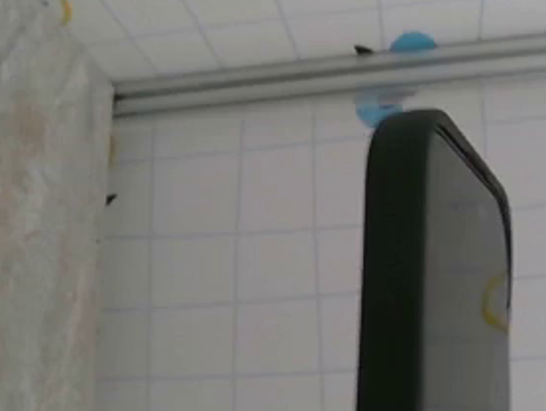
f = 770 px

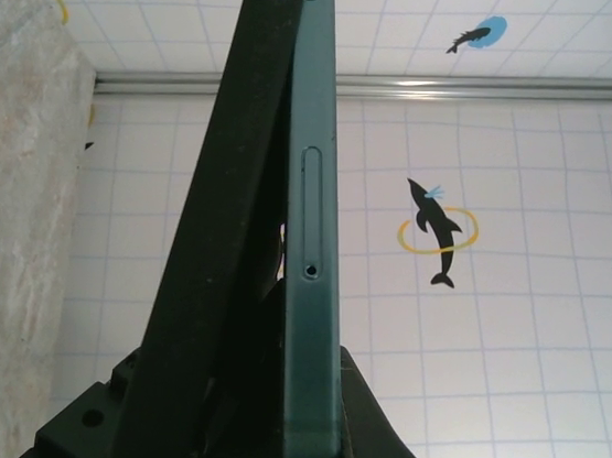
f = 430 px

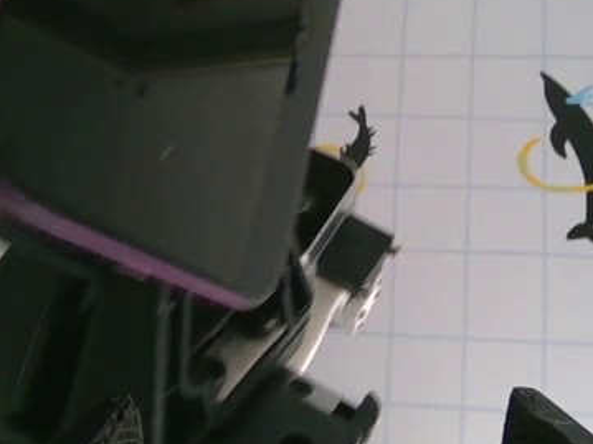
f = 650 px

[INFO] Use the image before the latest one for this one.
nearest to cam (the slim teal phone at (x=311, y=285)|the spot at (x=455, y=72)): The slim teal phone at (x=311, y=285).
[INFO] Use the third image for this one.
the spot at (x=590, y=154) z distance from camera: 26.0 inches.
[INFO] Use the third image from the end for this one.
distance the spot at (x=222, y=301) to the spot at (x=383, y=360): 27.0 inches.
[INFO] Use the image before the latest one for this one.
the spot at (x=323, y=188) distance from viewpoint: 2.8 inches.
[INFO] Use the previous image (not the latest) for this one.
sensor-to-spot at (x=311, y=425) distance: 2.4 inches.
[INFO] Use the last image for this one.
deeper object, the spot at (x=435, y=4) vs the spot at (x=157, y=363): The spot at (x=435, y=4).
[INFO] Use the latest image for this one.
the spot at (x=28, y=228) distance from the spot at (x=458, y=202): 24.4 inches.
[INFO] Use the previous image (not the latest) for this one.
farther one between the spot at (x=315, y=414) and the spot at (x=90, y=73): The spot at (x=90, y=73).
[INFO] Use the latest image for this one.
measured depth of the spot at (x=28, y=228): 2.8 inches.
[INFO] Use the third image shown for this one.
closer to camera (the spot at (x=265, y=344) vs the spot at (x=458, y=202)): The spot at (x=265, y=344).
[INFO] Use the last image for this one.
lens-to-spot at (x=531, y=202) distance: 25.8 inches.
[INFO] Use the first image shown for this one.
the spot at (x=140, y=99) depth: 32.8 inches.
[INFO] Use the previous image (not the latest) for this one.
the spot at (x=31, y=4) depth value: 19.7 inches.
